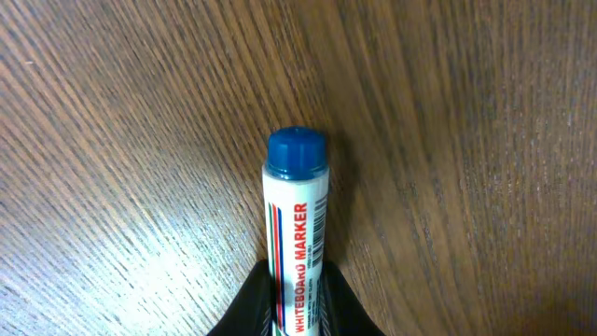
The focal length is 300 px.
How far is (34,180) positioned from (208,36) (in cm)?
5.7

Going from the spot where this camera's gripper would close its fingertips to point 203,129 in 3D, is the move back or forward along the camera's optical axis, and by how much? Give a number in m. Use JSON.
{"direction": "back", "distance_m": 0.020}

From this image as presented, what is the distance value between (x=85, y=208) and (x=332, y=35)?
7.8 cm

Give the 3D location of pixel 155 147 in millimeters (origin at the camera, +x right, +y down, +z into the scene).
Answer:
(-36, -5, 76)

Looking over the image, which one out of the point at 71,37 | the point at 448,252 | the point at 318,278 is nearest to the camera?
the point at 71,37

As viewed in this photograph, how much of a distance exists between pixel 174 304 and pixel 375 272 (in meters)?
0.068

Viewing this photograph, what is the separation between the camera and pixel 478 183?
9.6 centimetres

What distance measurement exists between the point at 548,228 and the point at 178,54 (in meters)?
0.135

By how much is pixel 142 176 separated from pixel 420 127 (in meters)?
0.076

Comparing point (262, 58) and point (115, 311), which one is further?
point (115, 311)

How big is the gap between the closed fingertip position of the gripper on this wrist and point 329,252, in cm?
1.3

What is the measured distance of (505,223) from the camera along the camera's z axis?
0.106m

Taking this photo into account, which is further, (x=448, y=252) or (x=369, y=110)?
(x=448, y=252)

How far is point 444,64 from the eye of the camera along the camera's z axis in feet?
0.257

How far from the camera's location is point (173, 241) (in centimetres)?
8.8

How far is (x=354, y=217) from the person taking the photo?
0.095m

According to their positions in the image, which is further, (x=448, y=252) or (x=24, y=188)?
(x=448, y=252)

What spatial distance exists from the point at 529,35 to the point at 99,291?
0.142 meters

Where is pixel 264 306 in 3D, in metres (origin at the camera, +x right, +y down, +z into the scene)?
(-0.008, 0.032, 0.070)

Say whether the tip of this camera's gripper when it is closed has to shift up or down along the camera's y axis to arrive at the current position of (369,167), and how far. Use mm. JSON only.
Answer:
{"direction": "up", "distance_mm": 34}

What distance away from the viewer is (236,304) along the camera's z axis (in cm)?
6.6

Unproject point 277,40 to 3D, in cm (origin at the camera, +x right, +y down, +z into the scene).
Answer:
(-0.5, -3.0, 7.0)

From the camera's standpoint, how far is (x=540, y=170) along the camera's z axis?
3.86 inches

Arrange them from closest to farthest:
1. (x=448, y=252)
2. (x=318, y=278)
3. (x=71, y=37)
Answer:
(x=71, y=37)
(x=318, y=278)
(x=448, y=252)

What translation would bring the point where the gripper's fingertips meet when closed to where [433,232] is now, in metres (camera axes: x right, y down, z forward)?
(0.046, -0.012, 0.007)

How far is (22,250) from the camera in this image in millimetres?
82

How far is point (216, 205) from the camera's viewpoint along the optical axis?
0.280ft
